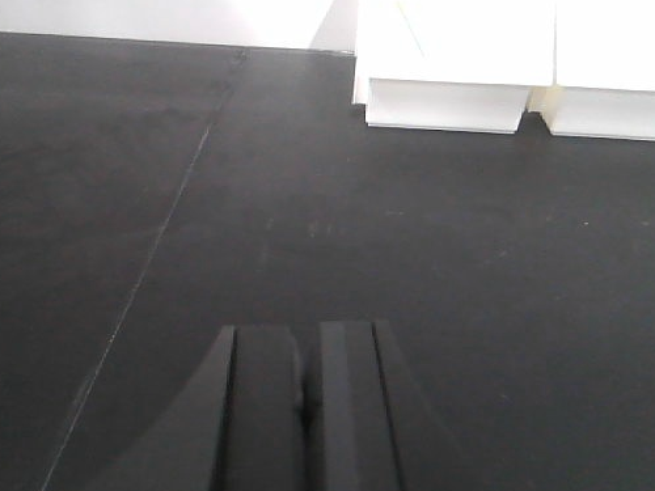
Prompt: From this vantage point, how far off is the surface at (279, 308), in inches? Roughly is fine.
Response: 14 in

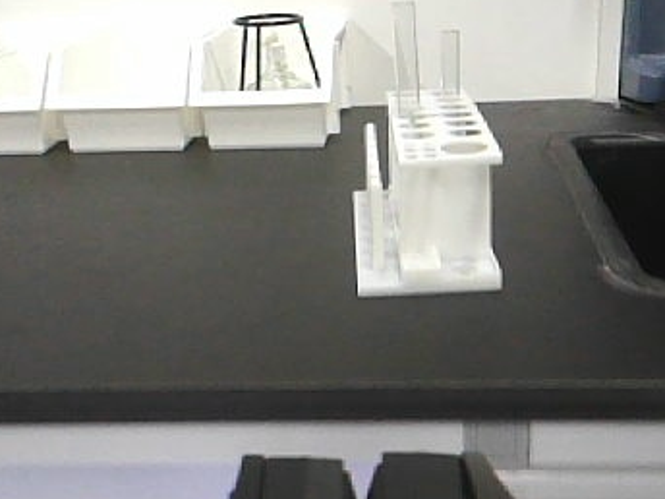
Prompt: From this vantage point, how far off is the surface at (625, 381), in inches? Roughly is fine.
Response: 21 in

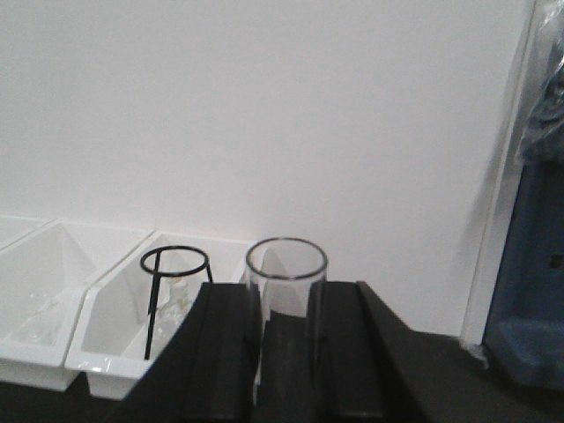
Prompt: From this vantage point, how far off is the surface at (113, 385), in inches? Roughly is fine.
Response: 18 in

